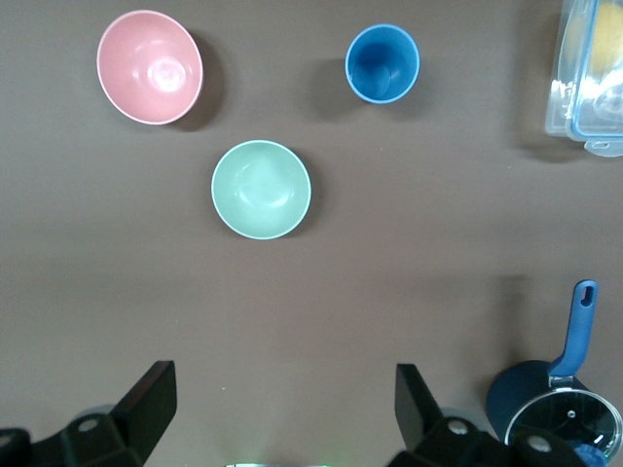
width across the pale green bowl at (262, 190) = 13.5 cm
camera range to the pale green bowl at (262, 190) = 56.0 cm
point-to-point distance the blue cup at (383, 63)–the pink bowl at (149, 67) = 32.1 cm
